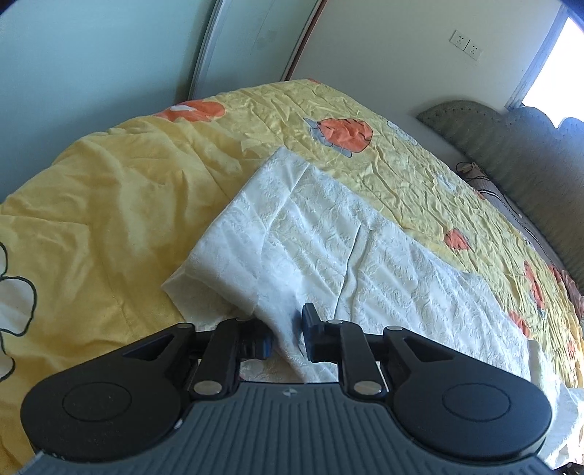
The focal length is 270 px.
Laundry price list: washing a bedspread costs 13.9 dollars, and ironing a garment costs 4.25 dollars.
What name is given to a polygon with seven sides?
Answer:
A heptagon
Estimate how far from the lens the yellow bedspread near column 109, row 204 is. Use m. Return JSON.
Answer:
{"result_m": 0.160}
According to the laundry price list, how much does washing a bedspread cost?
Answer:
Washing a bedspread costs 13.9 dollars.
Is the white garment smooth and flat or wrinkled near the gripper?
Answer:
Wrinkled and bunched up
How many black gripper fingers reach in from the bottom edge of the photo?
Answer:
There are two black gripper fingers.
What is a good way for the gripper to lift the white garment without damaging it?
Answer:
Pinch a fold gently and lift slowly.
